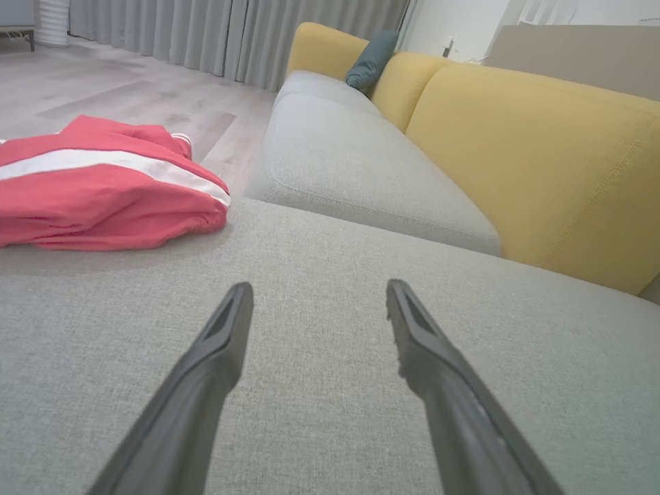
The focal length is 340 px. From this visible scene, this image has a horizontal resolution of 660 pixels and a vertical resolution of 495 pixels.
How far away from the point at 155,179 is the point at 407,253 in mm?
303

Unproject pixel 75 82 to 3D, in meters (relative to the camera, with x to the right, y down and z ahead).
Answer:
(-1.498, -0.980, 1.912)

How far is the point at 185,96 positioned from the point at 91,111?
85.4 centimetres

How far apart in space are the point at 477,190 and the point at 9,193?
98.1 cm

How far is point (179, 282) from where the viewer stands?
0.273 metres

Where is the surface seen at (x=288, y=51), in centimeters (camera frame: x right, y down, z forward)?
(-41.5, -195.0, 337.6)

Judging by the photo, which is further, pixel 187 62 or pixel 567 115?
pixel 187 62

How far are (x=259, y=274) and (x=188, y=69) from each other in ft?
12.036

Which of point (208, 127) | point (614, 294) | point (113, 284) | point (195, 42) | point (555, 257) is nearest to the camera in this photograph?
point (113, 284)

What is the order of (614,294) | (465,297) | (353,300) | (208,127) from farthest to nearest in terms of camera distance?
1. (208,127)
2. (614,294)
3. (465,297)
4. (353,300)

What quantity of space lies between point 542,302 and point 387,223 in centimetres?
31.3

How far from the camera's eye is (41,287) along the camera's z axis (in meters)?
0.235

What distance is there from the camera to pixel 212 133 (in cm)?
181.2

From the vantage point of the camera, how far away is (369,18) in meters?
3.292

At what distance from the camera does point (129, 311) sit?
0.776 ft

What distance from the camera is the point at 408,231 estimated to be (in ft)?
2.270

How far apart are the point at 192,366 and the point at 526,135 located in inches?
37.86

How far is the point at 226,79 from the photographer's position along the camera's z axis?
3.368 m

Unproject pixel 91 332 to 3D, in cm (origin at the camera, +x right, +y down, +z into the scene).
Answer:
(-16.1, 5.7, 21.5)

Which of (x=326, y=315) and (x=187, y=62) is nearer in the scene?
(x=326, y=315)

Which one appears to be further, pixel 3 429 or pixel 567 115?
pixel 567 115

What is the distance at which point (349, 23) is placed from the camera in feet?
10.832

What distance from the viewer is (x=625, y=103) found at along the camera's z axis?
0.652 m
